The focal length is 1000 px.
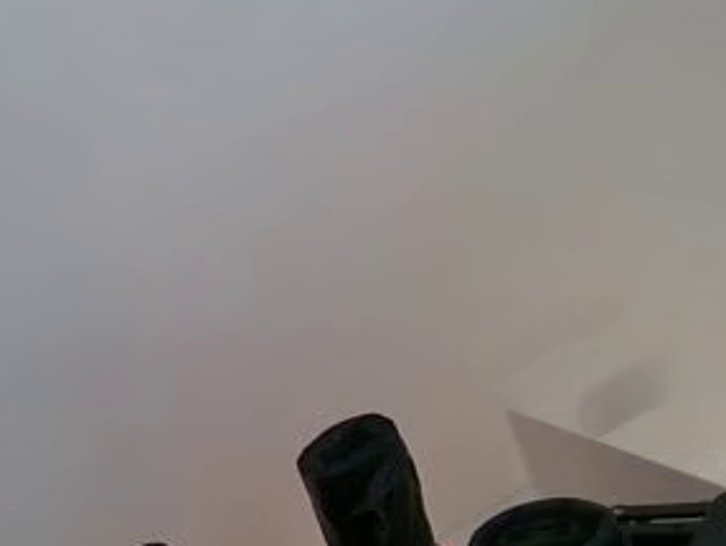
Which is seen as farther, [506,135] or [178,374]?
[506,135]

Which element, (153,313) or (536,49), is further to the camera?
(536,49)

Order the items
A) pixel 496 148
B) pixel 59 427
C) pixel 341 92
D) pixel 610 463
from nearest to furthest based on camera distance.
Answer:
pixel 610 463 < pixel 59 427 < pixel 341 92 < pixel 496 148

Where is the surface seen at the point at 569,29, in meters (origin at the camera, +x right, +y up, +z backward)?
(0.126, 0.148, -0.629)

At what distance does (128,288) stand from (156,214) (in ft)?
0.130

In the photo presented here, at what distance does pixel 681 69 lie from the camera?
68.0 cm

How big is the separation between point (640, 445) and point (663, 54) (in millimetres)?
261

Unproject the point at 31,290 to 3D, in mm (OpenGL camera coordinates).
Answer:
(-159, -9, -476)

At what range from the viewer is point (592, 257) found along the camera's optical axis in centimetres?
65.9

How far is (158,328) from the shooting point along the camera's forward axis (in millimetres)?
510

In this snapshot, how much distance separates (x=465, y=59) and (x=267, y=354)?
206 mm

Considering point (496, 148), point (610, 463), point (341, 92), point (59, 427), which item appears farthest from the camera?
point (496, 148)

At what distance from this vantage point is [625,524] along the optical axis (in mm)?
317

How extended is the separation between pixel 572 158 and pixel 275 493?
28.0 centimetres

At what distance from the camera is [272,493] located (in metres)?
0.553

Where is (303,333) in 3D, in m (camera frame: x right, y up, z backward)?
(-0.033, -0.034, -0.554)

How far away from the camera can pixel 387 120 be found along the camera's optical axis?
22.42 inches

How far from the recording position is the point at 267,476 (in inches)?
21.67

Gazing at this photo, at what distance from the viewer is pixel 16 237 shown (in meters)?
0.471

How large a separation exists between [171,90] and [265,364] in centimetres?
15.2

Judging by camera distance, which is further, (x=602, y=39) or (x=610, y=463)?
(x=602, y=39)

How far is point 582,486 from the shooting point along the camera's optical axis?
47.1 cm

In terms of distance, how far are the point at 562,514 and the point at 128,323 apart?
0.873ft
